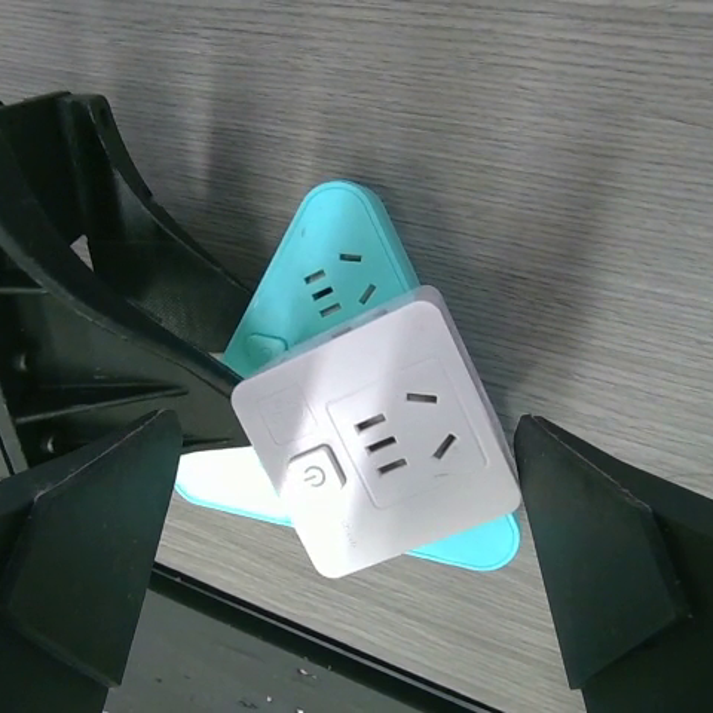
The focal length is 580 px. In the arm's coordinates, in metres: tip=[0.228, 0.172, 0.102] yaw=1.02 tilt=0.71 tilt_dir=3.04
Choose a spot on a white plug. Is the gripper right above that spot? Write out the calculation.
White plug: pixel (376, 431)
Where the gripper would land: (344, 425)
Offset right in the image: about 0.008 m
Offset up in the image: about -0.001 m
Image right, in the arm's axes = (cos(yaw), sin(yaw)) = (cos(1.02), sin(1.02)) = (0.523, 0.852)
Image up, in the arm's axes = (-sin(yaw), cos(yaw)) = (-0.852, 0.523)
Move = offset right * image right + offset up * image up = 0.008 * (0.523, 0.852) + (-0.001) * (-0.852, 0.523) = (0.005, 0.006) m
Target = tip + move = (0.228, 0.172) + (0.005, 0.006) = (0.233, 0.178) m
Distance to move = sqrt(0.005^2 + 0.006^2) = 0.008 m
Lined up (within 0.02 m)? 0.008 < 0.02, so yes
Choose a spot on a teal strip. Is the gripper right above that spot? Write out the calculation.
Teal strip: pixel (324, 275)
Where the gripper would land: (344, 425)
Offset right in the image: about -0.029 m
Offset up in the image: about 0.032 m
Image right, in the arm's axes = (cos(yaw), sin(yaw)) = (cos(1.02), sin(1.02)) = (0.523, 0.852)
Image up, in the arm's axes = (-sin(yaw), cos(yaw)) = (-0.852, 0.523)
Move = offset right * image right + offset up * image up = -0.029 * (0.523, 0.852) + 0.032 * (-0.852, 0.523) = (-0.042, -0.008) m
Target = tip + move = (0.228, 0.172) + (-0.042, -0.008) = (0.186, 0.164) m
Distance to move = sqrt((-0.042)^2 + (-0.008)^2) = 0.043 m
Lined up (within 0.02 m)? 0.043 >= 0.02, so no
